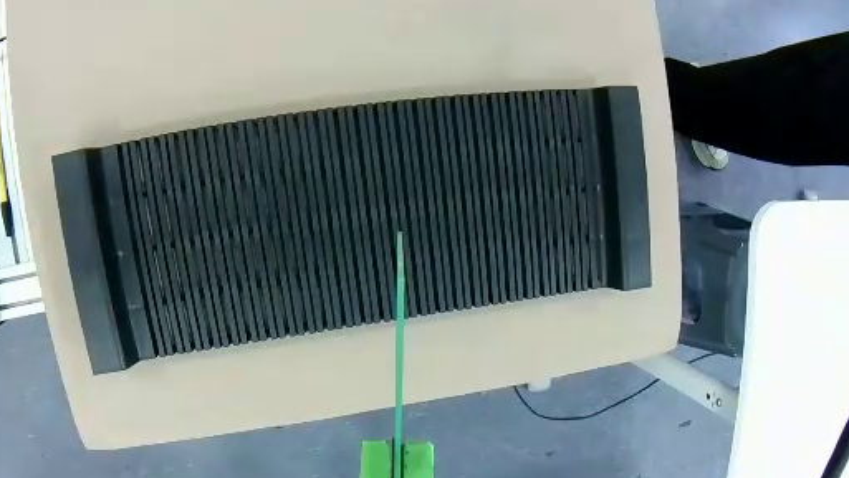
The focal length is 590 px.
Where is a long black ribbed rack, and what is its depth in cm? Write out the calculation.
Pixel: (237, 234)
Edge pixels: (341, 108), (375, 322)
Size in the image = √((375 - 341)² + (322 - 108)²) = 217 px
Real size ≈ 17.7 cm
Depth = focal length × real size / size in the image = 590 × 17.7 / 217 = 48.1 cm
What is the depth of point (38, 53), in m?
0.41
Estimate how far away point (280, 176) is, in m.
0.45
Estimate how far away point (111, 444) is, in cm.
50.2
